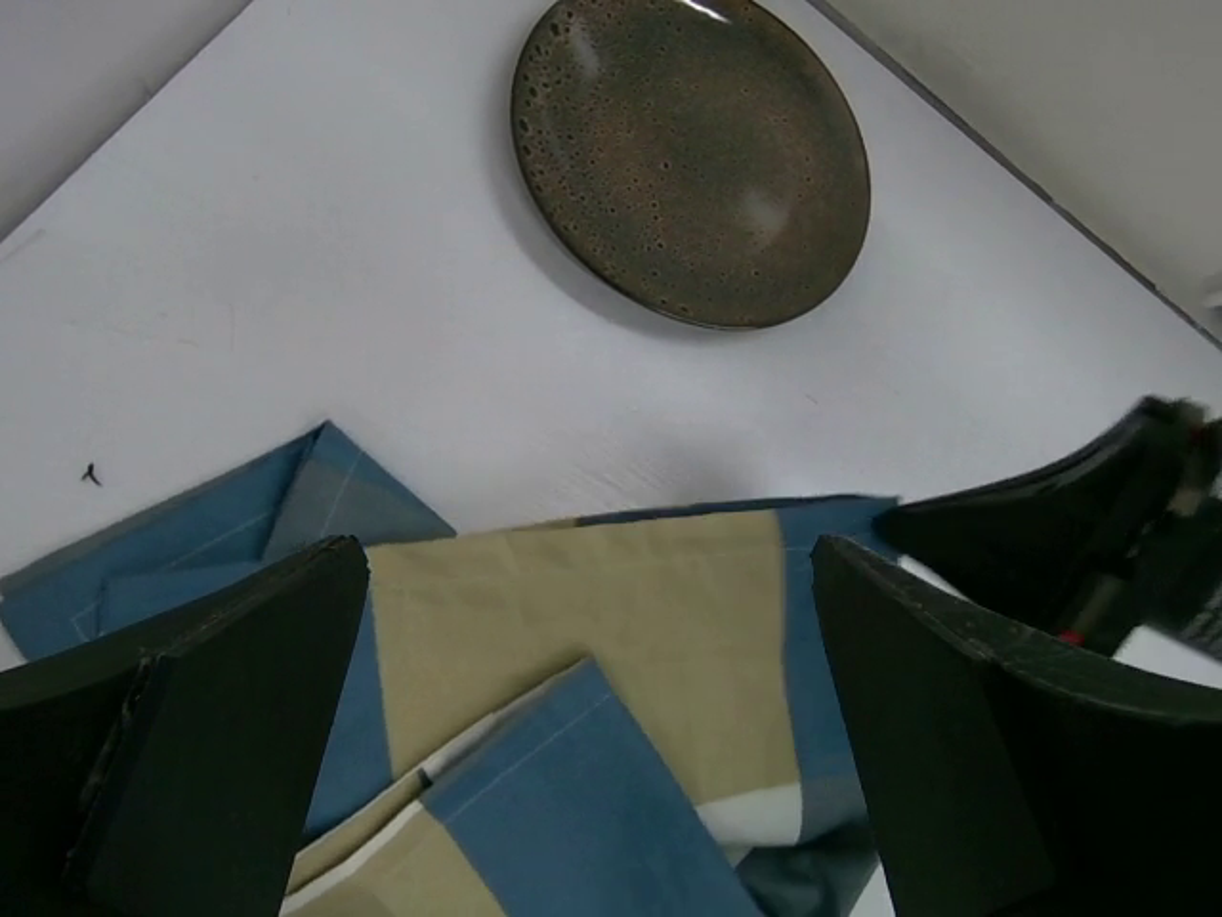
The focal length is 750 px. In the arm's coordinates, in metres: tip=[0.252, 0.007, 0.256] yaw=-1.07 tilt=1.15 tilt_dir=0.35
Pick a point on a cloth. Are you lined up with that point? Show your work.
Cloth: at (690, 600)
Spot straight below the gripper: (453, 609)
Offset right in the image ≈ 0.124 m
Offset up in the image ≈ 0.005 m
Image right, in the arm's axes = (cos(yaw), sin(yaw)) = (cos(-1.07), sin(-1.07)) = (0.480, -0.877)
Image up, in the arm's axes = (-sin(yaw), cos(yaw)) = (0.877, 0.480)
Move = offset right × image right + offset up × image up = 0.124 × (0.480, -0.877) + 0.005 × (0.877, 0.480) = (0.064, -0.106) m
New position = tip + move = (0.252, 0.007) + (0.064, -0.106) = (0.316, -0.099) m
Distance to move = √(0.064² + (-0.106)²) = 0.124 m
Lined up (within 0.02 m)? 0.124 ≥ 0.02, so no
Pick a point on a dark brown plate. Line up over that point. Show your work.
Dark brown plate: at (690, 144)
Spot straight below the gripper: (453, 609)
Offset right in the image ≈ 0.135 m
Offset up in the image ≈ 0.291 m
Image right, in the arm's axes = (cos(yaw), sin(yaw)) = (cos(-1.07), sin(-1.07)) = (0.480, -0.877)
Image up, in the arm's axes = (-sin(yaw), cos(yaw)) = (0.877, 0.480)
Move = offset right × image right + offset up × image up = 0.135 × (0.480, -0.877) + 0.291 × (0.877, 0.480) = (0.320, 0.021) m
New position = tip + move = (0.252, 0.007) + (0.320, 0.021) = (0.572, 0.028) m
Distance to move = √(0.320² + 0.021²) = 0.321 m
Lined up before the move (within 0.02 m)? 0.321 ≥ 0.02, so no
